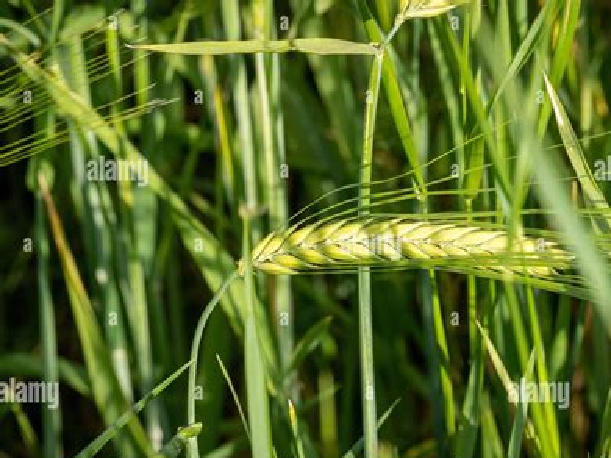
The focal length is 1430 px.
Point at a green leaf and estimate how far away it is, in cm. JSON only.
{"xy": [264, 47], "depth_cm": 38.4}
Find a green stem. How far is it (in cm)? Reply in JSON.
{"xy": [368, 291], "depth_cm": 39.4}
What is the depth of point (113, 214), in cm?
47.5
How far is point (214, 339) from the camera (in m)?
0.49
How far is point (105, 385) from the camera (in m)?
0.48
